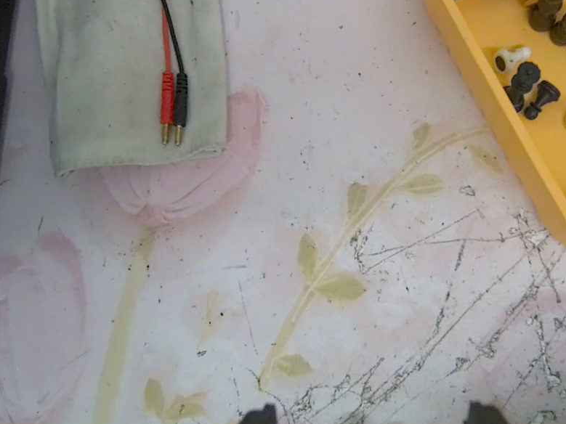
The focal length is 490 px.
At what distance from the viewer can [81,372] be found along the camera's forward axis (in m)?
0.323

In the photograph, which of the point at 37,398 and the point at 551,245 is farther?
the point at 37,398

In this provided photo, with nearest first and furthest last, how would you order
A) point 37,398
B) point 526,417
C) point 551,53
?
1. point 526,417
2. point 551,53
3. point 37,398

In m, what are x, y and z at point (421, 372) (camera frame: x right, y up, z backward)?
(0.082, -0.087, -0.284)

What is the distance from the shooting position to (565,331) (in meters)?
0.271

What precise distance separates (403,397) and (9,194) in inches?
10.72

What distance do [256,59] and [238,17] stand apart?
0.110ft

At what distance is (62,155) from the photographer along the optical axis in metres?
0.322

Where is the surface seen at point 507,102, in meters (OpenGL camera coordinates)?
(0.116, 0.053, -0.232)

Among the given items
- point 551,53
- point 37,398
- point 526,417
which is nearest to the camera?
point 526,417

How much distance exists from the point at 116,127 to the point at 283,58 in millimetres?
112

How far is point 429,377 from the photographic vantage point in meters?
0.283

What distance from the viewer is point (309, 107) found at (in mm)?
322

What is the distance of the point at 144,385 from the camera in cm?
31.5

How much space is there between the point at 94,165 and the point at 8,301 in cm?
9.4

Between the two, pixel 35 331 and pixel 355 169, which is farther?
pixel 35 331

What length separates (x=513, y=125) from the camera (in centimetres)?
23.1

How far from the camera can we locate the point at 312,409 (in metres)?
0.293

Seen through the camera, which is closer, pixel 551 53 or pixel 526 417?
pixel 526 417

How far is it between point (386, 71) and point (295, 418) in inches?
8.19

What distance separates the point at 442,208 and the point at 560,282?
8.2cm

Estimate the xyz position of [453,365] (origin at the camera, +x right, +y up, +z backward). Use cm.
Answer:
(10.1, -8.3, -28.1)

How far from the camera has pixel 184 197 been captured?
328 millimetres
